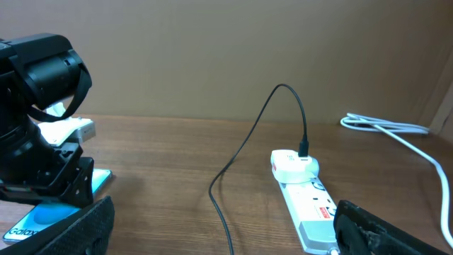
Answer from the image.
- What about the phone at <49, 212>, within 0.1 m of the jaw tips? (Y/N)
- N
